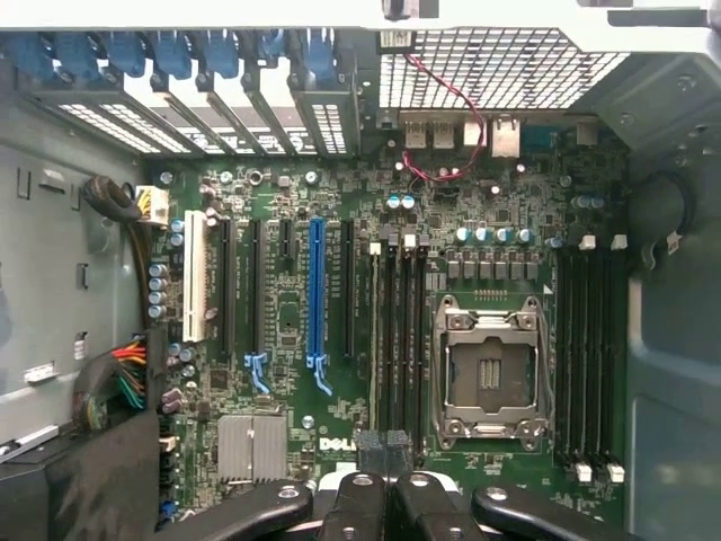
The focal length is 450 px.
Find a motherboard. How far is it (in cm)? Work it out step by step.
Location: (349, 303)
Edges: (159, 325), (624, 325)
Size in the image = 624 - 159 = 465 px
Physical size ≈ 31.5 cm
Depth = focal length · physical size / size in the image = 450 · 31.5 / 465 = 30.5 cm
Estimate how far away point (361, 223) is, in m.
0.301
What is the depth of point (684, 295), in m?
0.247
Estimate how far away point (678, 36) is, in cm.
16.3
